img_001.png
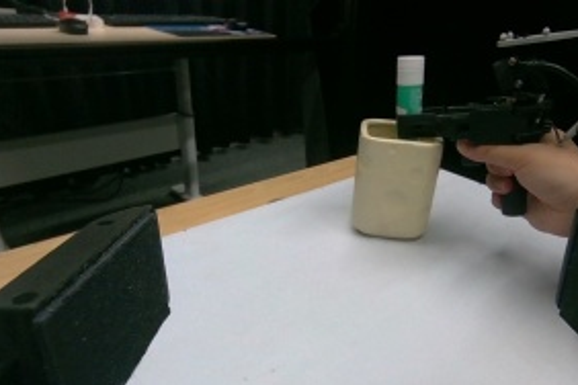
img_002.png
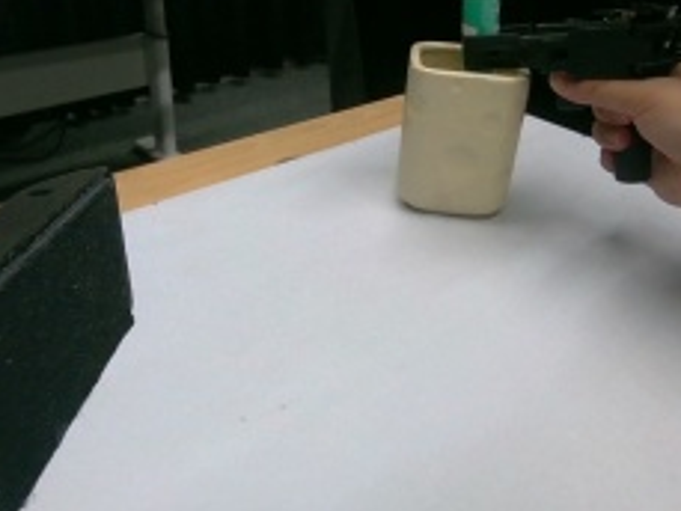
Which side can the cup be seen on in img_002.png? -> right
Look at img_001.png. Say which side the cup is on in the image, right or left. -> right
